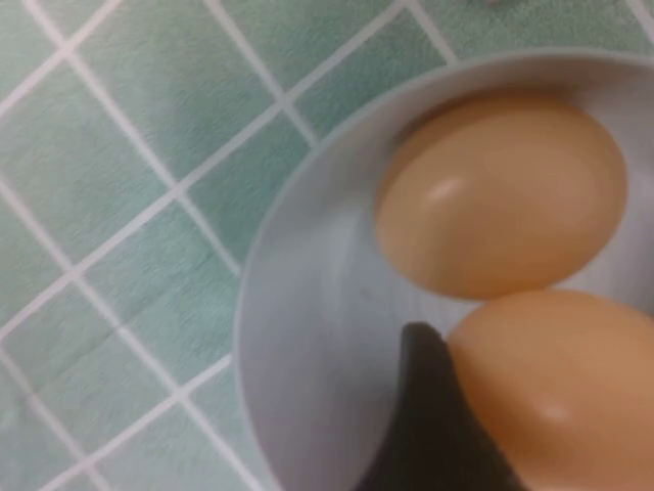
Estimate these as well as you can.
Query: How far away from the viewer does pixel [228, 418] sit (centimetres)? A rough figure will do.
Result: 18 cm.
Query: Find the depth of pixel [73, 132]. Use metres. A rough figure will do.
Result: Depth: 0.17 m.
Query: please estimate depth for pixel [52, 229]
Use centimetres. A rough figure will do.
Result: 18 cm or so.
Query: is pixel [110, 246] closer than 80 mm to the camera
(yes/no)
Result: no
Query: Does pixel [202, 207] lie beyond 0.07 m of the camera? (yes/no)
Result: yes
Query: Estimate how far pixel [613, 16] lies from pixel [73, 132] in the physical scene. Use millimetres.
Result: approx 139 mm
